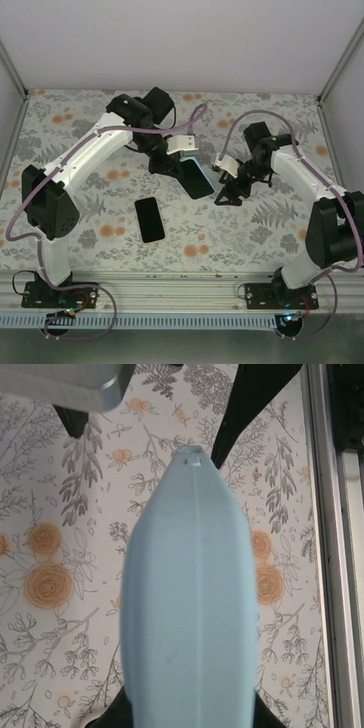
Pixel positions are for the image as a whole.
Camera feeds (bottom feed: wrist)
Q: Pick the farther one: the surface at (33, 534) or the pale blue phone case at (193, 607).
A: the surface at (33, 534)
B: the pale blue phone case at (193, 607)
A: A
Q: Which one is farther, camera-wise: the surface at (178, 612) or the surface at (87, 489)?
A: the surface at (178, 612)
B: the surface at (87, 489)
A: B
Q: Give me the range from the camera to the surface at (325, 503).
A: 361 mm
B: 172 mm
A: A
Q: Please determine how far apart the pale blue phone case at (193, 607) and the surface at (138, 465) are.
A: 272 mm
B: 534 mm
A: A
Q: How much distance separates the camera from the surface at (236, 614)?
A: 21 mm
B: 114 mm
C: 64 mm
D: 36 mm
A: C
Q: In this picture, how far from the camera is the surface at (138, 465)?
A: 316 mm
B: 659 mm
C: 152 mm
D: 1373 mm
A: A
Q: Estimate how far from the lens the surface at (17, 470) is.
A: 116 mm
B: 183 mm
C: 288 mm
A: C
